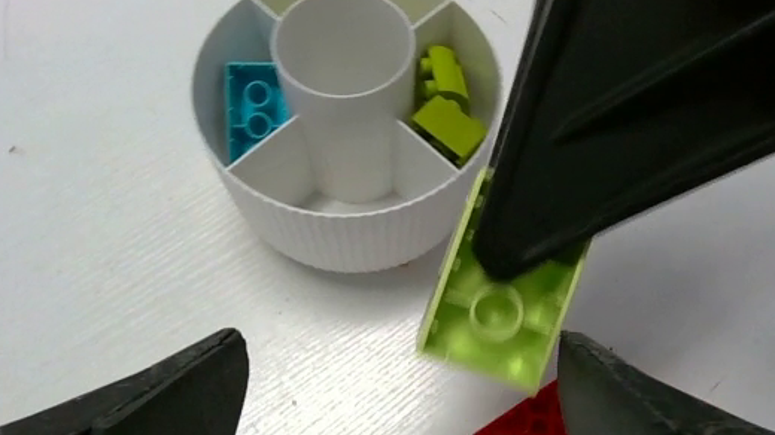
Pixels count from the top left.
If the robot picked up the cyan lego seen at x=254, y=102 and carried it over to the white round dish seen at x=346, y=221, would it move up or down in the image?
down

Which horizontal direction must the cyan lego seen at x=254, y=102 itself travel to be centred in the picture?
right

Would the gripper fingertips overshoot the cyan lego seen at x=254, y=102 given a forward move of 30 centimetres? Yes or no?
yes

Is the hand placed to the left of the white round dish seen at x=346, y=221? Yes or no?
no

